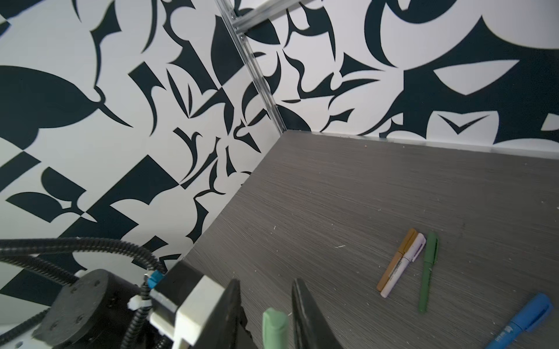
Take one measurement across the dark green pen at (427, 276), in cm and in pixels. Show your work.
Actual size ≈ 13.5 cm
Endpoints: (423, 312), (433, 232)
Size in pixels = √((433 - 423)² + (312 - 232)²) = 81 px
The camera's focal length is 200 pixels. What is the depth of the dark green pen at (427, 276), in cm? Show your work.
Depth = focal length × actual size / size in pixels = 200 × 13.5 / 81 = 33.3 cm
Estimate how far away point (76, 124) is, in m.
0.48
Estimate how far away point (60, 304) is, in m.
0.18
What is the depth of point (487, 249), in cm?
33.5
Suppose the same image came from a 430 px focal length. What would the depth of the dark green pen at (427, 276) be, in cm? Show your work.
Depth = focal length × actual size / size in pixels = 430 × 13.5 / 81 = 71.7 cm
